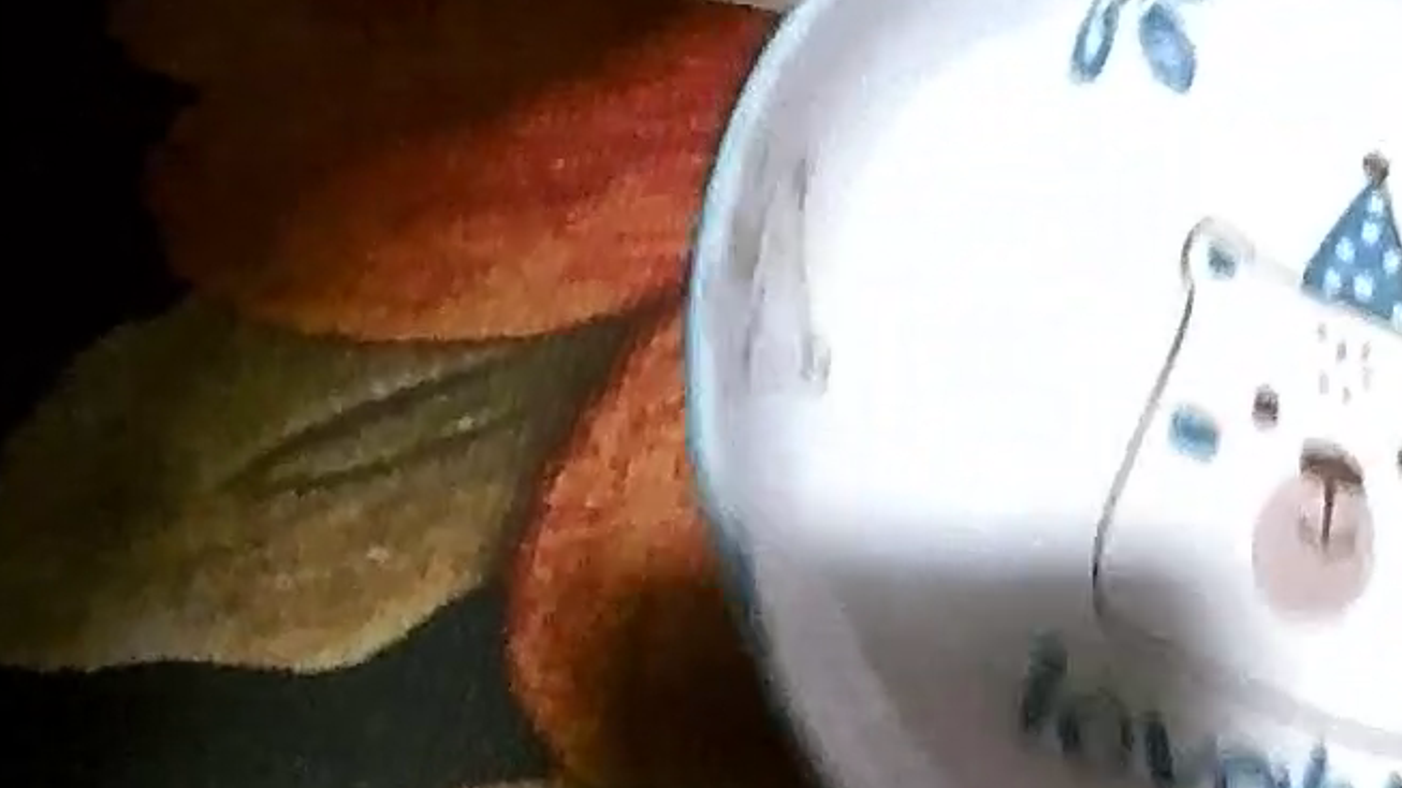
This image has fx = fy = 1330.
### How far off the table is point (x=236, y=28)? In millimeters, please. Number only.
0

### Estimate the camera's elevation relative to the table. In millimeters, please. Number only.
169

